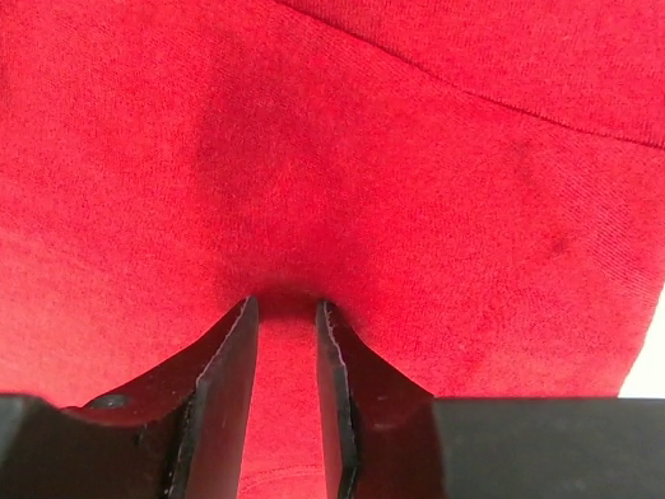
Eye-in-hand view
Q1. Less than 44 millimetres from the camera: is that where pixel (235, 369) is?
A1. No

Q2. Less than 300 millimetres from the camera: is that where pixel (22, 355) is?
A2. Yes

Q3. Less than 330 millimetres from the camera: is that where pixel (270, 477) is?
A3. Yes

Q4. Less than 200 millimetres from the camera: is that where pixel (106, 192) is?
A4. Yes

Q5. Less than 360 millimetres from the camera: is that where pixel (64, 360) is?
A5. Yes

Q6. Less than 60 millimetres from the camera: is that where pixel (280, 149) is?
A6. No

